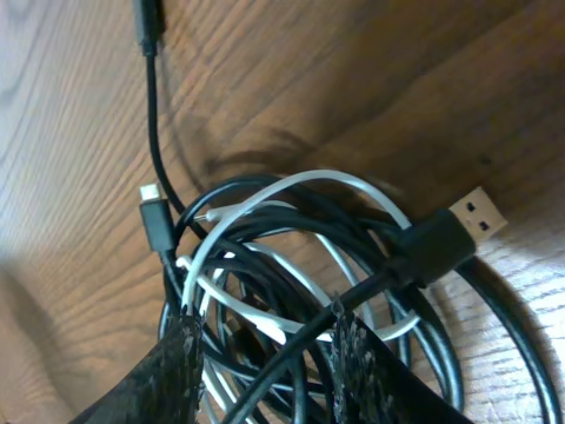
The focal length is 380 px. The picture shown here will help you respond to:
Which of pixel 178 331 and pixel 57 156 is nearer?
pixel 178 331

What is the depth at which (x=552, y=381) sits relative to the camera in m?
0.113

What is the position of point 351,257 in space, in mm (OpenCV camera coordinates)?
(23, 15, 130)

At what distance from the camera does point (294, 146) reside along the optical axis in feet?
0.480

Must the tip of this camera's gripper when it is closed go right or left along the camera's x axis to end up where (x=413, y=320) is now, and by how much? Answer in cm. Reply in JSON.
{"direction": "right", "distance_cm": 4.5}

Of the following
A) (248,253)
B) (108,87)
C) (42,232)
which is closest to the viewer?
(248,253)

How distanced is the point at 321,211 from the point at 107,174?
0.163 m

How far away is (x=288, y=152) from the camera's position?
0.149m

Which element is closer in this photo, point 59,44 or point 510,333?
point 510,333

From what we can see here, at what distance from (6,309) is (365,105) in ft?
1.931

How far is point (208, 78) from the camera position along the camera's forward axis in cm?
16.4

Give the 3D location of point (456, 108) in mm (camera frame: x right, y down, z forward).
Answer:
(49, -29, 110)

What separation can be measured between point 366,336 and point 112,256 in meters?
0.228

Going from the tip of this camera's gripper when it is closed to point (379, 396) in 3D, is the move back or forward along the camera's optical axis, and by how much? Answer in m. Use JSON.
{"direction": "back", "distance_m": 0.032}

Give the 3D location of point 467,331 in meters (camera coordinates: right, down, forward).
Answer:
(0.059, 0.038, 0.124)

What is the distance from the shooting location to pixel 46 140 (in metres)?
0.285

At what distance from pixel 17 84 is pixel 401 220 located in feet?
1.052

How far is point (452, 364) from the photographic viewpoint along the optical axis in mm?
118

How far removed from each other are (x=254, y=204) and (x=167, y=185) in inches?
2.76

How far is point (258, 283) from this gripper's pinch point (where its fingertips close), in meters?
0.059

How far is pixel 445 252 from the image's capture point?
10.8cm

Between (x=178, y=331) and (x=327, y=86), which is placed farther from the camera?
(x=327, y=86)

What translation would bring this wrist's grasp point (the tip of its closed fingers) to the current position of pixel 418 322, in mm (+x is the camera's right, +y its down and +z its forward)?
(47, -1, 24)

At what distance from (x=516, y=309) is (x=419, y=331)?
0.028 metres

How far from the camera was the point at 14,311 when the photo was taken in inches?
19.07

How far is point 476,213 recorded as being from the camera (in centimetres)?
11.3

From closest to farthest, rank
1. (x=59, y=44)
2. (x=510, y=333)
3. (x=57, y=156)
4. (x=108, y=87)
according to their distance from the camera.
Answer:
(x=510, y=333) → (x=108, y=87) → (x=59, y=44) → (x=57, y=156)
